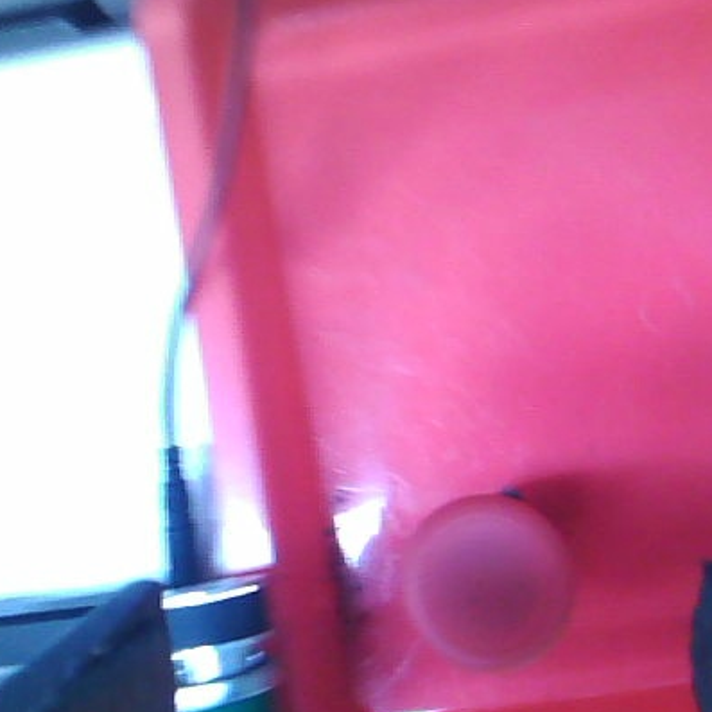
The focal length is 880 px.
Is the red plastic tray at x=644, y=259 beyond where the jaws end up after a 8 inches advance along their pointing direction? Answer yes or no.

no

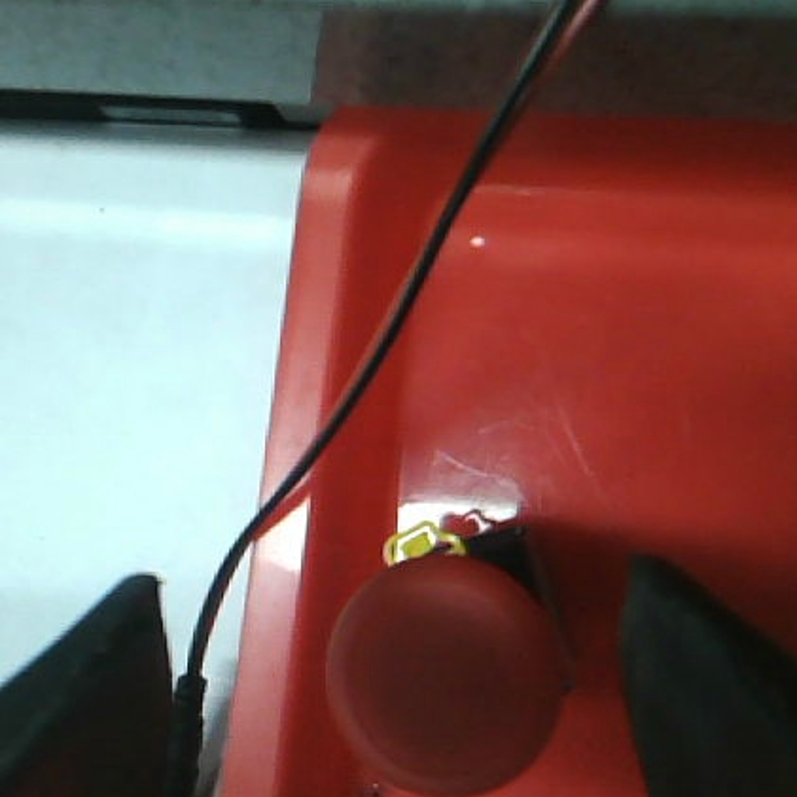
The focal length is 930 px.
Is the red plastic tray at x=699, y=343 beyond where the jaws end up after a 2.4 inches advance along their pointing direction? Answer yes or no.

yes

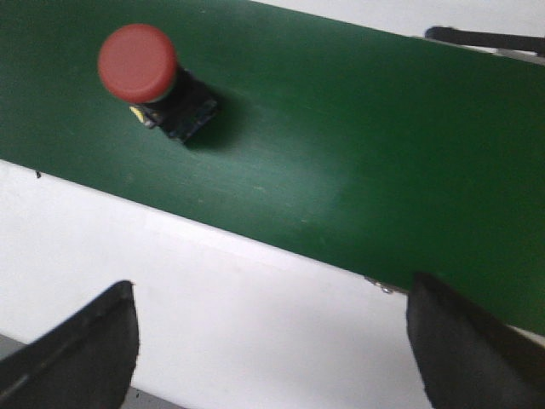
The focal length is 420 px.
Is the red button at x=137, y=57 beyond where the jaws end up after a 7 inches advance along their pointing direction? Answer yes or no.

no

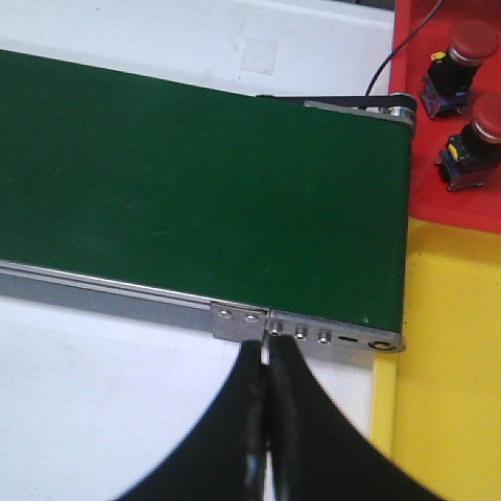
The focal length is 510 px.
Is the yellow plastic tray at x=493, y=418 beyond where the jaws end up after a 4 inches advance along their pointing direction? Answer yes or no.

yes

